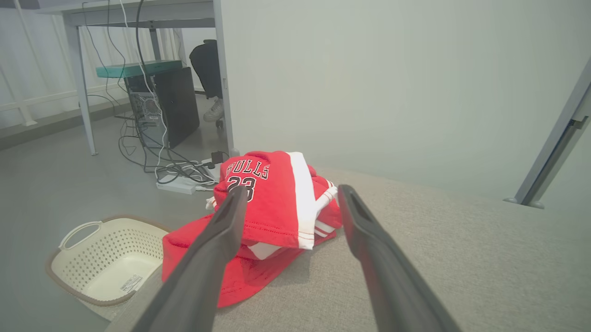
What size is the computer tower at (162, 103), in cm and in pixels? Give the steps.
Physical span: about 45.3 cm
Edges: (157, 73), (170, 148)
Span in the image = sqrt((170 - 157)^2 + (148 - 73)^2) = 76 px
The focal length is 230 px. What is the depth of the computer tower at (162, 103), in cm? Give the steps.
Depth = focal length * physical span / span in the image = 230 * 45.3 / 76 = 137.1 cm
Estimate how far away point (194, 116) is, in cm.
182.7
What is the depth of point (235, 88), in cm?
79.4
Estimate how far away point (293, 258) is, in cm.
28.4
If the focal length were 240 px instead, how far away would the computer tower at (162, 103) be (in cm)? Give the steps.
Depth = focal length * physical span / span in the image = 240 * 45.3 / 76 = 143.1 cm
